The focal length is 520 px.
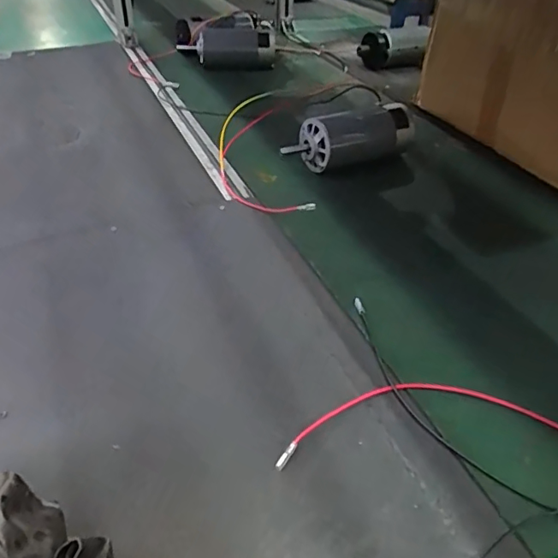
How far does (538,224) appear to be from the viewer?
0.669 meters

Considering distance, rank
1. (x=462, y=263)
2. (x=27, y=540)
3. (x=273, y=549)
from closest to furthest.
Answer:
(x=27, y=540) → (x=273, y=549) → (x=462, y=263)

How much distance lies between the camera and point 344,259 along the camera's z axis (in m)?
0.632

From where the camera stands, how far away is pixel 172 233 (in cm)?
66.0

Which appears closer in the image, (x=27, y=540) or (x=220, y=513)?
(x=27, y=540)

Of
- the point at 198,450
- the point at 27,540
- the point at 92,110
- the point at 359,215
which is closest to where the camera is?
the point at 27,540

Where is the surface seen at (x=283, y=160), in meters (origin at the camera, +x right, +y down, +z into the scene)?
(0.007, -0.186, 0.819)

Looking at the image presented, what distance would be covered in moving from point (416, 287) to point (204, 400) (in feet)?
0.945

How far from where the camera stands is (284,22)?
150.4 centimetres

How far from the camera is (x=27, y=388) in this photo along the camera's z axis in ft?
1.481

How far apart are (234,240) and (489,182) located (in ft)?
1.331

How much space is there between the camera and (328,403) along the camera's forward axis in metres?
0.438

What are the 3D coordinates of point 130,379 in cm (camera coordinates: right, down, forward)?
(-13.3, 9.0, 46.5)

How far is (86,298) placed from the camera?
55.9cm

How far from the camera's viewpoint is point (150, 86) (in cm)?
109.4

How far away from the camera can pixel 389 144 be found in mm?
830

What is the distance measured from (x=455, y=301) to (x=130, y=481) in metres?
0.386

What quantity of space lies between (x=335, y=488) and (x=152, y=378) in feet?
0.611

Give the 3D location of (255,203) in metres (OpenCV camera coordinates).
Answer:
(-0.032, -0.104, 0.712)

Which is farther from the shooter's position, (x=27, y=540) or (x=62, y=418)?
(x=62, y=418)

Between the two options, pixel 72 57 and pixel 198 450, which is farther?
pixel 72 57

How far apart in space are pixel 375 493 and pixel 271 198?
0.445 metres

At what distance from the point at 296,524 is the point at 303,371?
138 millimetres
